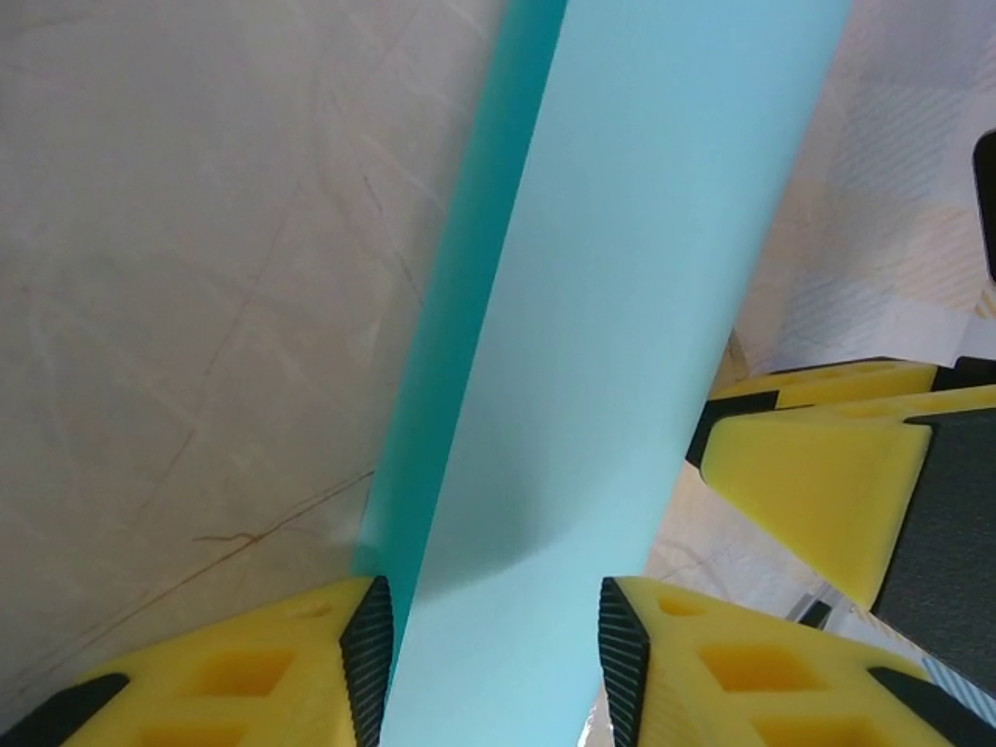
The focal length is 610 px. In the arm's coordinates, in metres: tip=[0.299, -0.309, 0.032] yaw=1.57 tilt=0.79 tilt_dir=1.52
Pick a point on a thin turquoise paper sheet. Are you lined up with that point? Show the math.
Thin turquoise paper sheet: at (676, 108)
Spot straight below the gripper: (460, 580)
Offset right in the image ≈ 0.049 m
Offset up in the image ≈ 0.067 m
Image right, in the arm's axes = (cos(yaw), sin(yaw)) = (cos(1.57), sin(1.57)) = (0.001, 1.000)
Image up, in the arm's axes = (-sin(yaw), cos(yaw)) = (-1.000, 0.001)
Move = offset right × image right + offset up × image up = 0.049 × (0.001, 1.000) + 0.067 × (-1.000, 0.001) = (-0.067, 0.049) m
New position = tip + move = (0.299, -0.309) + (-0.067, 0.049) = (0.232, -0.260) m
Length of the move = √((-0.067)² + 0.049²) = 0.083 m
Lined up (within 0.02 m)? 0.083 ≥ 0.02, so no
